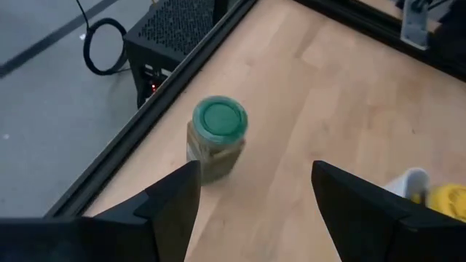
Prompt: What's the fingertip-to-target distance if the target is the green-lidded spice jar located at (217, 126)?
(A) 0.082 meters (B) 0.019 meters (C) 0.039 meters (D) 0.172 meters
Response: (A)

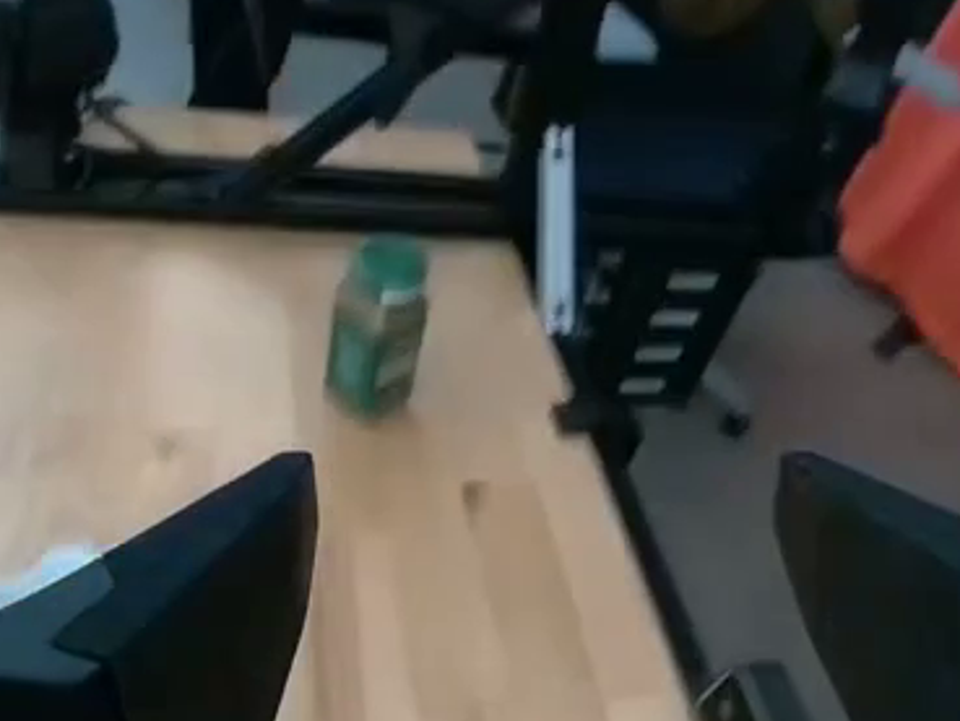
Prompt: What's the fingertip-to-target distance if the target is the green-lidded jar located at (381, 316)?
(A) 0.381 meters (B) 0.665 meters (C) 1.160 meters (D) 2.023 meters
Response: (A)

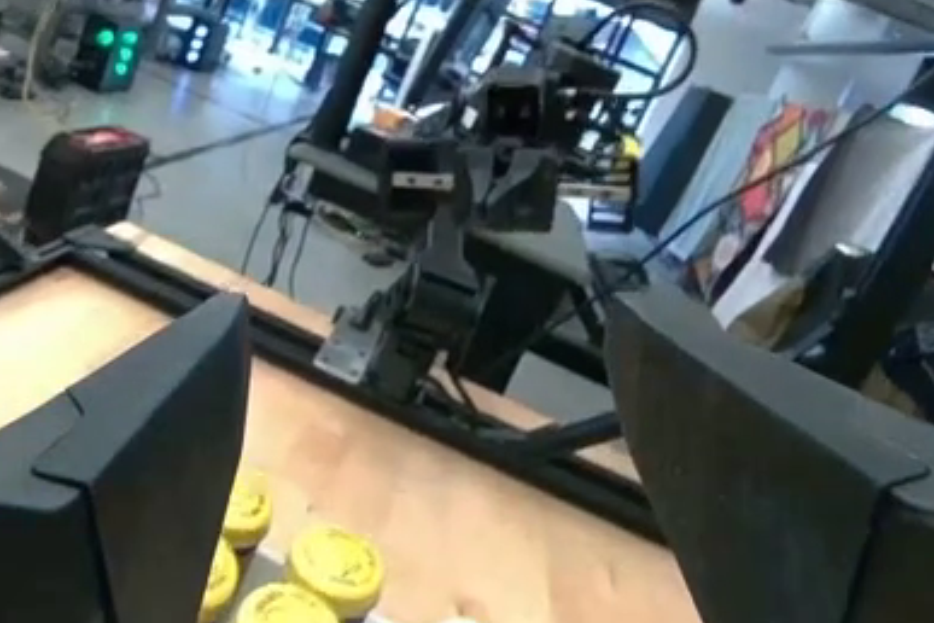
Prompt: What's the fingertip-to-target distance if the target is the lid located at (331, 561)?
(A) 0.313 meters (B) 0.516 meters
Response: (A)

